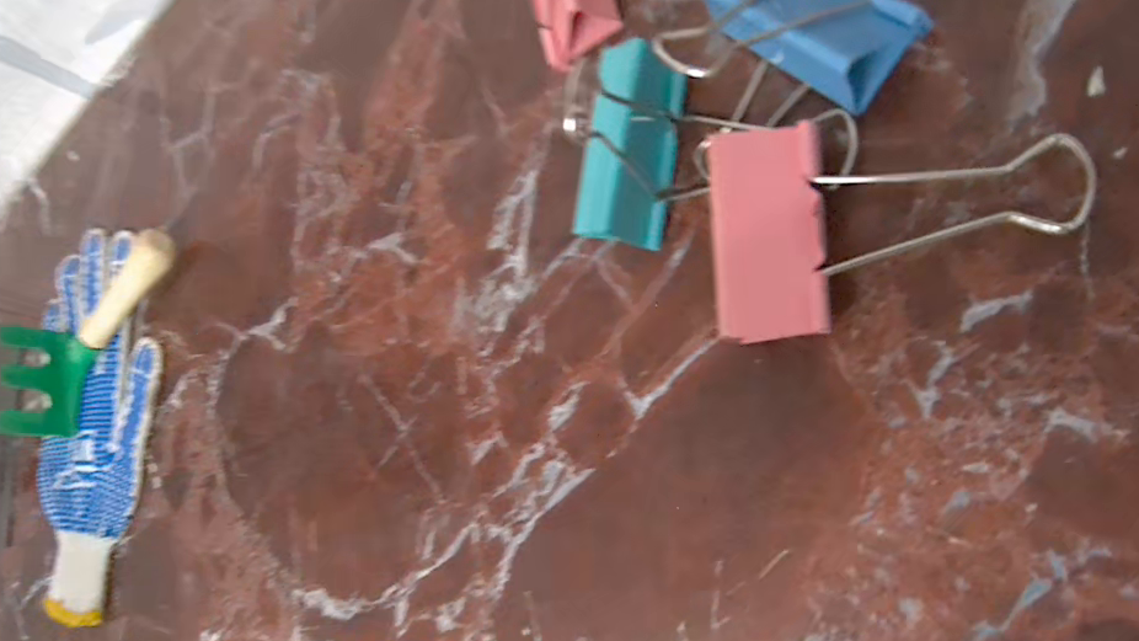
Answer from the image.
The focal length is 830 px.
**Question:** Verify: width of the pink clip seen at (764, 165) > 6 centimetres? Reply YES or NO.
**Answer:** NO.

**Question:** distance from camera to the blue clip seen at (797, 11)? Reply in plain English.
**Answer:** It's roughly 21.0 centimetres from the lens.

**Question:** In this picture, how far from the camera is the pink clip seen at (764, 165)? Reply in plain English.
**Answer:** Estimated at 21.1 centimetres.

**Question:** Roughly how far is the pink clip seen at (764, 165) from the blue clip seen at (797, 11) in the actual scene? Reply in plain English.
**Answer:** Close to 3.7 centimetres.

